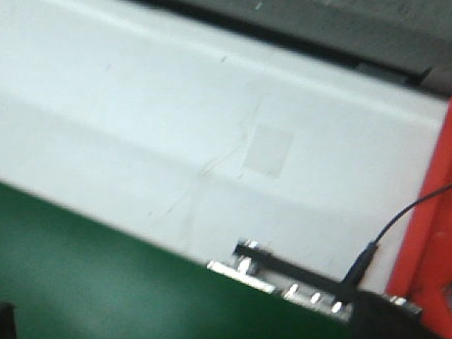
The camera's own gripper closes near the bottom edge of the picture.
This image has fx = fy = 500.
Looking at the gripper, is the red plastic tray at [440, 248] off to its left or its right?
right

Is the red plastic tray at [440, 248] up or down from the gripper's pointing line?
down

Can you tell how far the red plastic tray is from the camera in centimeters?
36.3 cm

